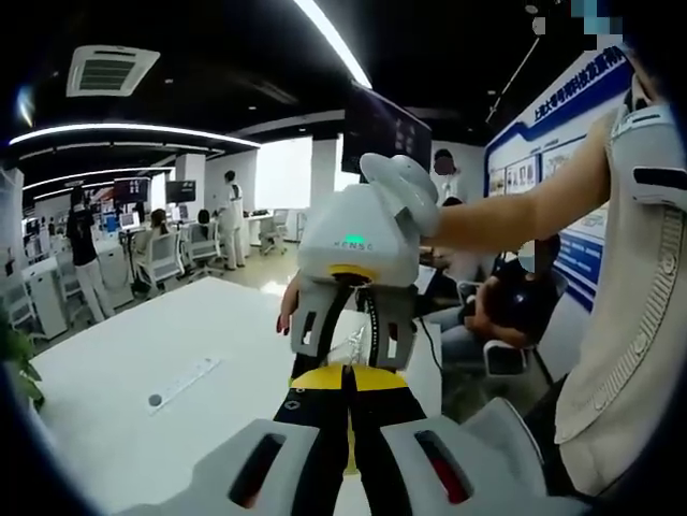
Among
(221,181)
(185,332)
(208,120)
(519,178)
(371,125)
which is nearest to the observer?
(185,332)

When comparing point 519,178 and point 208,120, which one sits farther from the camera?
point 208,120

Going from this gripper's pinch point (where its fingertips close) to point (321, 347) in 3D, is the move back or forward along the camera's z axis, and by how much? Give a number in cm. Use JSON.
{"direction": "forward", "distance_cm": 4.4}

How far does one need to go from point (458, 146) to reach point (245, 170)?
5.241 m

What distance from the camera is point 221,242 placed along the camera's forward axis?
3226 millimetres

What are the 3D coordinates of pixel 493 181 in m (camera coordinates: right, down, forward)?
(2.623, -1.395, 3.335)

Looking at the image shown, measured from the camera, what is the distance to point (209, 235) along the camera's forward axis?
9.102 feet

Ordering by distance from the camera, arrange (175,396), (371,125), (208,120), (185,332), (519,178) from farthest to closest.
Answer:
(208,120), (519,178), (371,125), (185,332), (175,396)

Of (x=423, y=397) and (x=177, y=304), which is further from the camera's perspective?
(x=177, y=304)

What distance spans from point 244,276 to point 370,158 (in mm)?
3485

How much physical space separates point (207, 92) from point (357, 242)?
4036 millimetres

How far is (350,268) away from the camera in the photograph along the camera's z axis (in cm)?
11.8

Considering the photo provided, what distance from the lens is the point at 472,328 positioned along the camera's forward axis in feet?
3.331

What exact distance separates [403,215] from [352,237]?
32mm

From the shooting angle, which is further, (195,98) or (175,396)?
(195,98)

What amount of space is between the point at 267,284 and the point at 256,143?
4.075 meters

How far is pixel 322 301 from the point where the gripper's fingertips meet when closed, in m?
0.050

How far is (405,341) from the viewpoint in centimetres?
15.9

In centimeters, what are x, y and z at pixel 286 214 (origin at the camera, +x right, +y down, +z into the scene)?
(-135.2, -95.4, 476.4)

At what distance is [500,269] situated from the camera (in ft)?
3.525

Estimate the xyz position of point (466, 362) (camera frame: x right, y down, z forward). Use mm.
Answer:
(595, 525, 947)

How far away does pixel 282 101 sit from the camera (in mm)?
3180

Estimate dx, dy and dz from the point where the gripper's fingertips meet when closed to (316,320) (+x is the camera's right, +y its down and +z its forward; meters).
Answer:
(-0.022, -0.003, 0.043)

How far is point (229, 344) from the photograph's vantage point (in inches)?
23.38

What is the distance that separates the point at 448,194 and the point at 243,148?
217.61 inches

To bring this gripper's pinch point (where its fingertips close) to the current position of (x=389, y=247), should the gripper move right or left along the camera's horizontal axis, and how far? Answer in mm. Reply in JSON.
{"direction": "right", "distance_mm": 23}

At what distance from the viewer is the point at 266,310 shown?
0.835m
